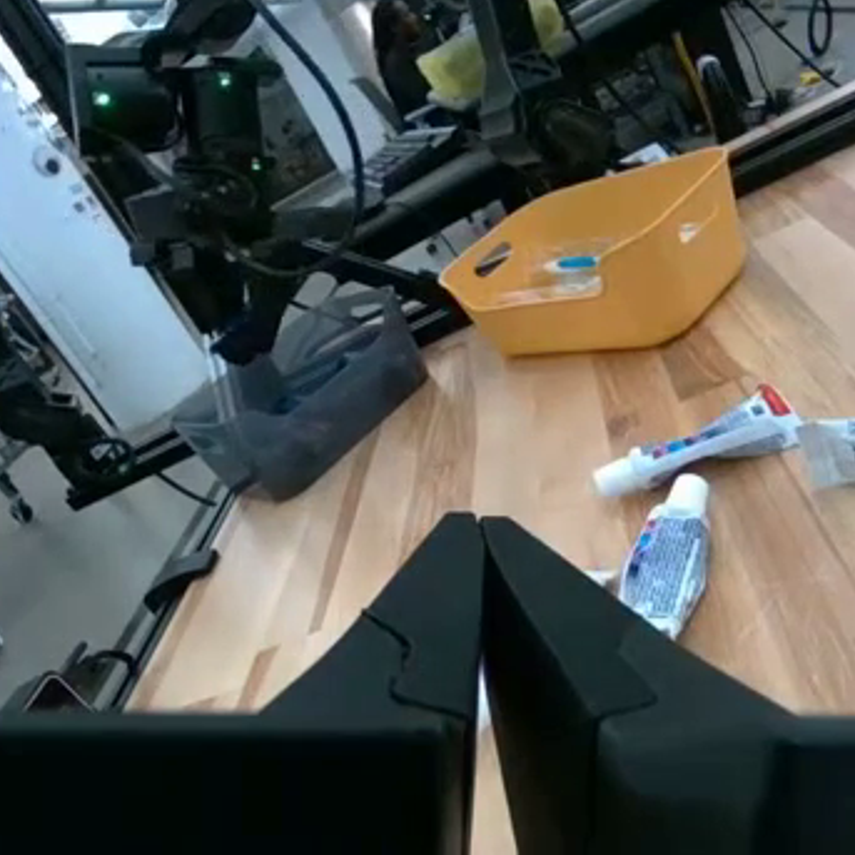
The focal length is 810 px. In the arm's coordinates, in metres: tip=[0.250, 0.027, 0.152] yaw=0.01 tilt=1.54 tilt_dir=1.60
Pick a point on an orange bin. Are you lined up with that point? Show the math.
Orange bin: at (604, 267)
Spot straight below the gripper: below the picture
Error right in the picture ≈ 0.072 m
Error up in the picture ≈ 0.400 m
Picture right, in the arm's axes = (cos(yaw), sin(yaw)) = (cos(0.01), sin(0.01)) = (1.000, 0.010)
Picture up, in the arm's axes = (-sin(yaw), cos(yaw)) = (-0.010, 1.000)
Move = error right · picture right + error up · picture up = 0.072 · (1.000, 0.010) + 0.400 · (-0.010, 1.000) = (0.068, 0.401) m
Goal = tip + move = (0.250, 0.027) + (0.068, 0.401) = (0.318, 0.428) m
Length of the move = √(0.068² + 0.401²) = 0.407 m
Lined up (within 0.02 m)? 0.407 ≥ 0.02, so no
